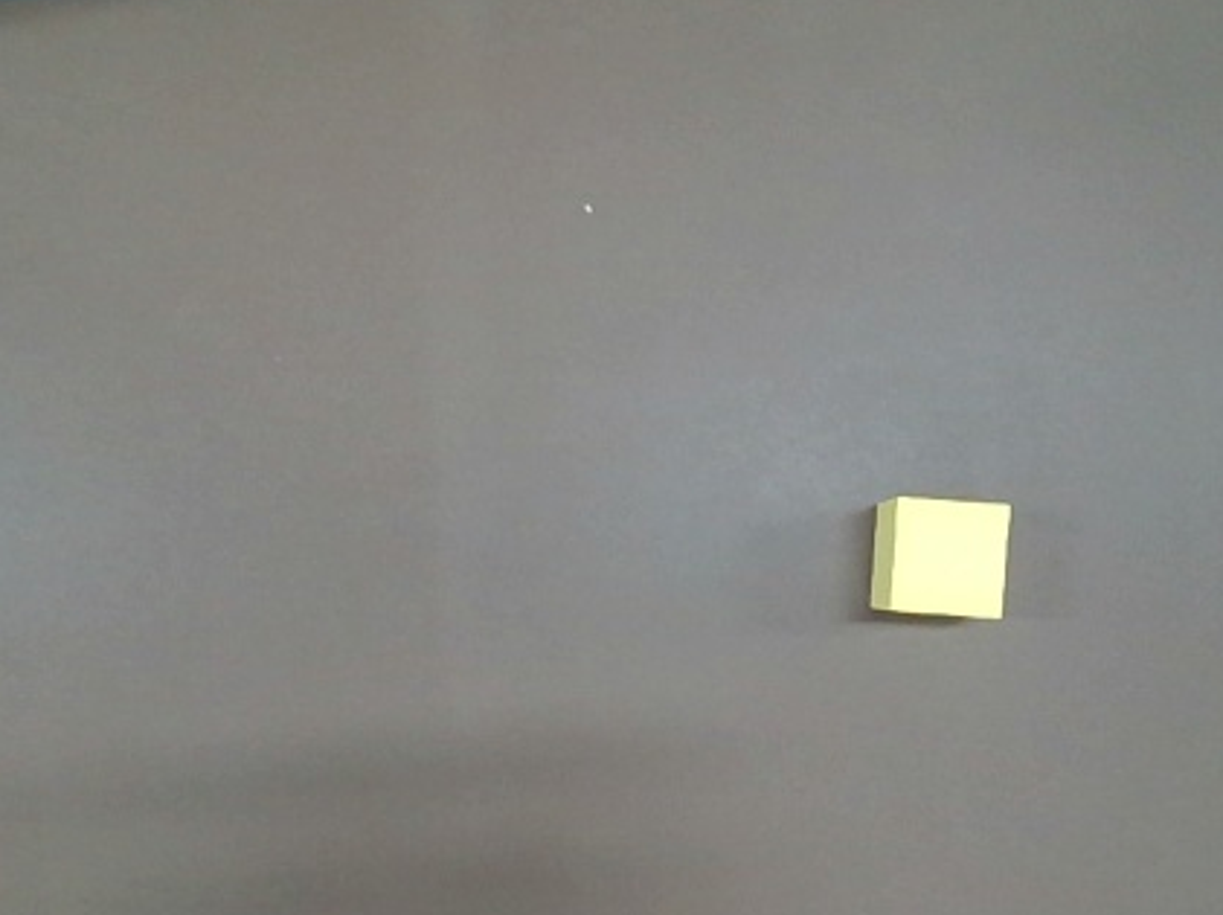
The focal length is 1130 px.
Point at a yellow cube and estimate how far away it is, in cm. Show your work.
Pixel: (939, 550)
Edge pixels: (877, 553), (1004, 562)
Size in pixels = √((1004 - 877)² + (562 - 553)²) = 127 px
Real size ≈ 6.7 cm
Distance from the camera = focal length · real size / size in pixels = 1130 · 6.7 / 127 = 59.6 cm
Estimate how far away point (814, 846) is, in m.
0.667
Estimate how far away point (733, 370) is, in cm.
67.0
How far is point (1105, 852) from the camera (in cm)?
65.7
